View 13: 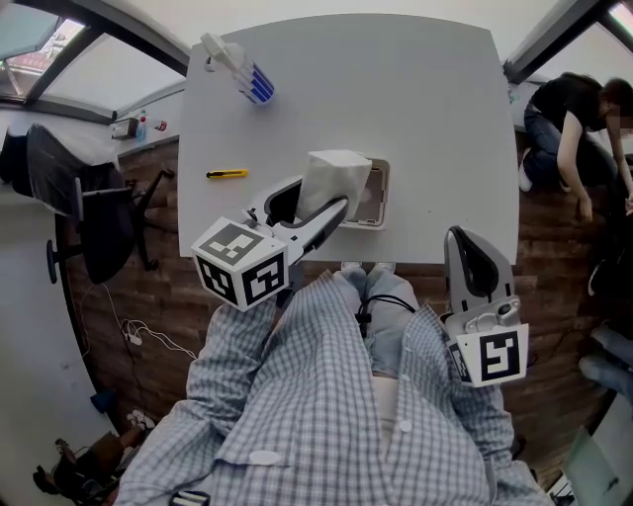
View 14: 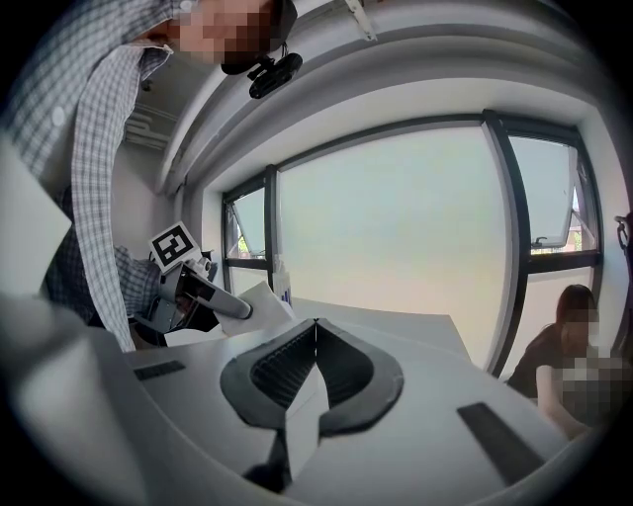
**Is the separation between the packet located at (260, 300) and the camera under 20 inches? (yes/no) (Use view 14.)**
yes

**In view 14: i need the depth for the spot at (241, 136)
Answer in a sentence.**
The camera sees the spot at (241, 136) at a depth of 39.6 inches.

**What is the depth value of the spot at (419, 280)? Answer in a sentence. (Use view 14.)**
From where the picture was taken, the spot at (419, 280) is about 29.0 inches away.

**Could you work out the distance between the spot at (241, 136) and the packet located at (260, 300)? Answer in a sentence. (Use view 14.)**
As the crow flies, the spot at (241, 136) to the packet located at (260, 300) is 55.7 inches.

